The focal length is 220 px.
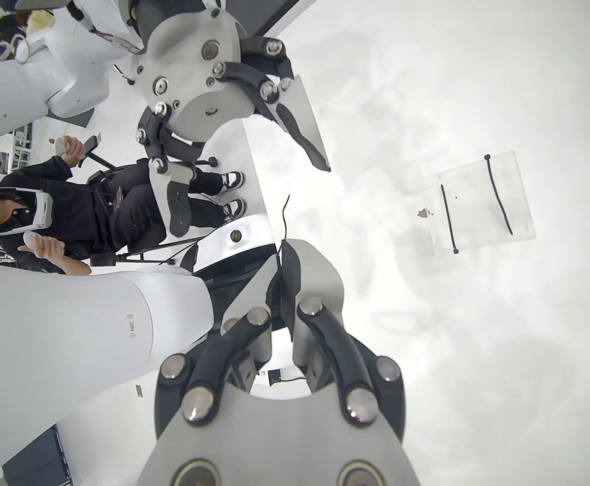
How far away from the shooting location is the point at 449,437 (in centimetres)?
26.8

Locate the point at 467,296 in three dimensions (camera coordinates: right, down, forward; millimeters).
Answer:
(224, 68, 262)

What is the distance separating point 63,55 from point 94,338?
366 mm

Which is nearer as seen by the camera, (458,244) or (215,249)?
(458,244)

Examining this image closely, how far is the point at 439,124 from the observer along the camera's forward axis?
0.272m

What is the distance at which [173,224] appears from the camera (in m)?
0.159

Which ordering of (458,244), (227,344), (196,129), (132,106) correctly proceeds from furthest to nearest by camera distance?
(132,106) → (458,244) → (196,129) → (227,344)

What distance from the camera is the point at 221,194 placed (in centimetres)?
116.2

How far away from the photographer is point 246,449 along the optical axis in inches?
2.02

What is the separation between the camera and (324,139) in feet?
1.187

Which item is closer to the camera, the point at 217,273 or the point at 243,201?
the point at 217,273

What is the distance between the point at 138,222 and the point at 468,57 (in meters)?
1.113

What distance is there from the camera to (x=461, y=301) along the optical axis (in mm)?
265

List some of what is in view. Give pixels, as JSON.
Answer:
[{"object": "clear tray", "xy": [480, 203]}]

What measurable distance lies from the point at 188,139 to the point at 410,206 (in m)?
0.279

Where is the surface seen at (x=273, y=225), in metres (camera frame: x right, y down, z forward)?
(-0.025, -0.028, 0.425)

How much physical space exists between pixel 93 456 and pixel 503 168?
14.108ft

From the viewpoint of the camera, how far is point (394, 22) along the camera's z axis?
0.290 metres
